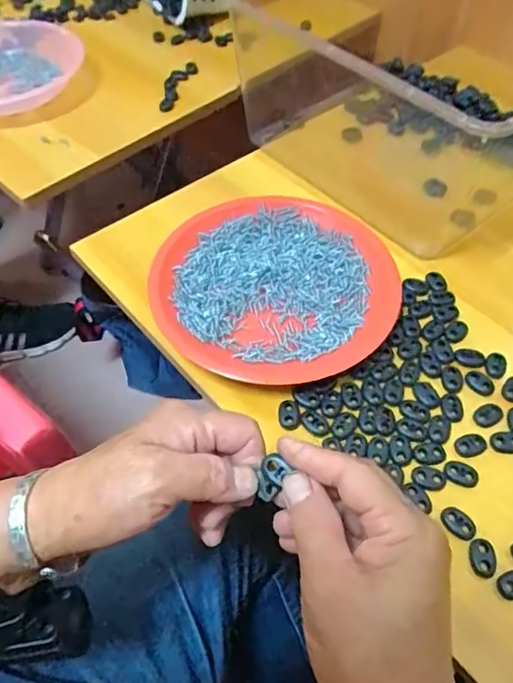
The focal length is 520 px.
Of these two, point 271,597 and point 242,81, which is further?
point 242,81

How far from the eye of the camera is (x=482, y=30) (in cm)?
67.8

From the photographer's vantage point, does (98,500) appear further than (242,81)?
No

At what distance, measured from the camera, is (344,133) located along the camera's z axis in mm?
569

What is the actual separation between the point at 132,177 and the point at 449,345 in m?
0.792

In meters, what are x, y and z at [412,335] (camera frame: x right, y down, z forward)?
(0.122, -0.005, 0.409)

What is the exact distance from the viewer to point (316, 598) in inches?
8.43

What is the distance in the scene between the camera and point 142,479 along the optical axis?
0.237 meters

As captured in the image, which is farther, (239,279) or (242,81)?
(242,81)

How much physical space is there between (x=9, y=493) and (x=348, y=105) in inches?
21.27

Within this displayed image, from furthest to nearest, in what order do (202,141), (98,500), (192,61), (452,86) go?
(202,141) → (192,61) → (452,86) → (98,500)

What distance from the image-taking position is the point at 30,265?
114.1 cm

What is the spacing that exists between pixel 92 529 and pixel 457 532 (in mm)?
219

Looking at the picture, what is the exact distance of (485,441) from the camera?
14.16 inches

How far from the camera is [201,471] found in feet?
0.819

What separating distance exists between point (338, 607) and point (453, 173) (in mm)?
455

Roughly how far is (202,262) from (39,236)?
795mm

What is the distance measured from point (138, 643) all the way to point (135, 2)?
827 mm

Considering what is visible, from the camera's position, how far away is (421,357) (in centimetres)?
39.9

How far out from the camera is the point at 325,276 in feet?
1.444

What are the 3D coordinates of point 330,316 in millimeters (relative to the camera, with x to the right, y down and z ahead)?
(59, -20, 417)

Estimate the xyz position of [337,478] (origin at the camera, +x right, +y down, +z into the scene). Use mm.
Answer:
(38, 64, 245)

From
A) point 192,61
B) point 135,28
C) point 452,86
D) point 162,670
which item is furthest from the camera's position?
point 135,28
